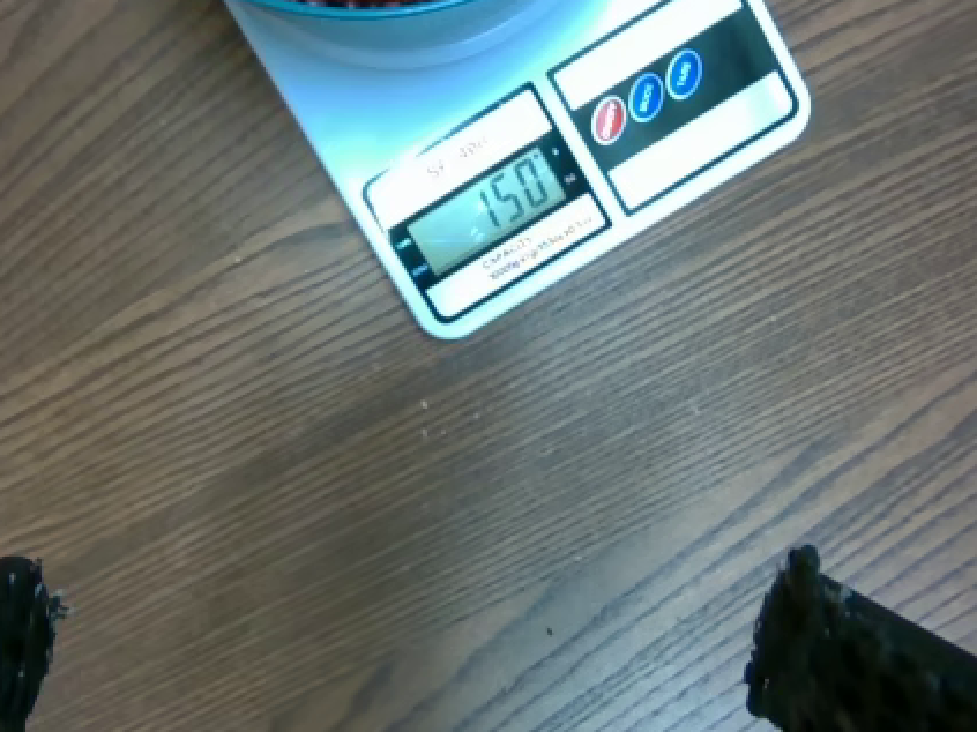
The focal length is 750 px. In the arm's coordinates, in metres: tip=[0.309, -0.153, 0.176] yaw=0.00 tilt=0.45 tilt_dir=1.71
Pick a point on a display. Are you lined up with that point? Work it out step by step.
Display: pixel (497, 206)
Going straight down, the gripper lands at: (446, 422)
Error right in the picture ≈ 0.018 m
Error up in the picture ≈ 0.076 m
Picture right, in the arm's axes = (cos(yaw), sin(yaw)) = (cos(0.00), sin(0.00)) = (1.000, 0.000)
Picture up, in the arm's axes = (-sin(yaw), cos(yaw)) = (0.000, 1.000)
Move = error right · picture right + error up · picture up = 0.018 · (1.000, 0.000) + 0.076 · (0.000, 1.000) = (0.018, 0.076) m
Goal = tip + move = (0.309, -0.153) + (0.018, 0.076) = (0.327, -0.077) m
Distance to move = √(0.018² + 0.076²) = 0.078 m
Lined up (within 0.02 m)? 0.078 ≥ 0.02, so no
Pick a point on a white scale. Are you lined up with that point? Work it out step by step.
White scale: pixel (523, 128)
Going straight down, the gripper lands at: (446, 422)
Error right in the picture ≈ 0.026 m
Error up in the picture ≈ 0.102 m
Picture right, in the arm's axes = (cos(yaw), sin(yaw)) = (cos(0.00), sin(0.00)) = (1.000, 0.000)
Picture up, in the arm's axes = (-sin(yaw), cos(yaw)) = (0.000, 1.000)
Move = error right · picture right + error up · picture up = 0.026 · (1.000, 0.000) + 0.102 · (0.000, 1.000) = (0.026, 0.102) m
Goal = tip + move = (0.309, -0.153) + (0.026, 0.102) = (0.335, -0.051) m
Distance to move = √(0.026² + 0.102²) = 0.105 m
Lined up (within 0.02 m)? 0.105 ≥ 0.02, so no
